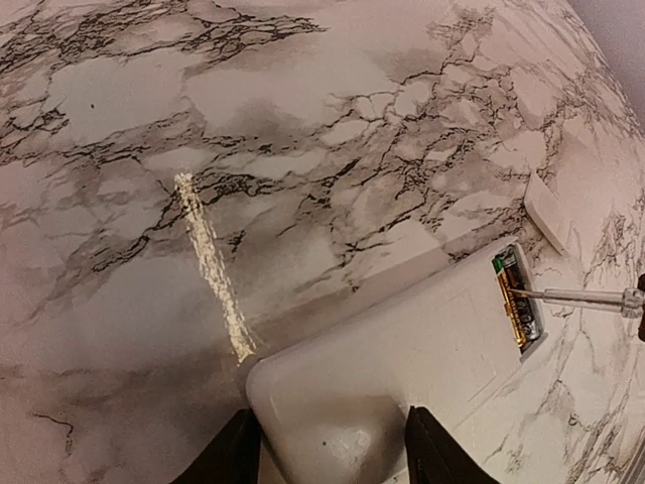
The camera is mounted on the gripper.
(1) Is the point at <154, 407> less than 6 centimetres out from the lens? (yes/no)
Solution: no
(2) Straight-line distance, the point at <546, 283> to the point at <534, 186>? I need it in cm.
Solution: about 5.7 centimetres
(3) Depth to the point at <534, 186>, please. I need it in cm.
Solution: about 17.3 centimetres
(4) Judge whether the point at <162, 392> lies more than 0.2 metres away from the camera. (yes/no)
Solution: no
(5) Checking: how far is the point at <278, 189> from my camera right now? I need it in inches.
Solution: about 4.6 inches
